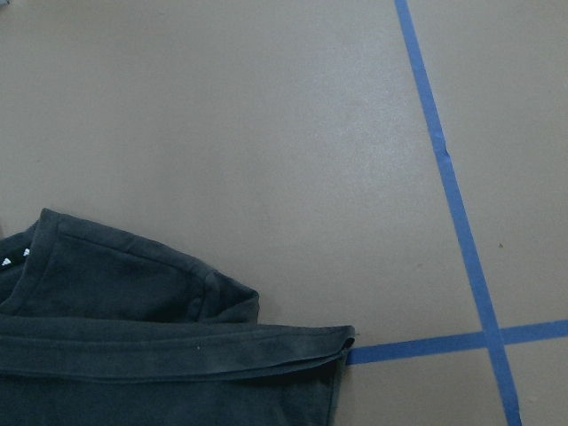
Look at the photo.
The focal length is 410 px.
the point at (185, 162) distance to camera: 33.0 cm
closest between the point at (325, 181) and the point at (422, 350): the point at (422, 350)
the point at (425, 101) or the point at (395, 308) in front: the point at (395, 308)
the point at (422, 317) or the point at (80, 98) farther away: the point at (80, 98)
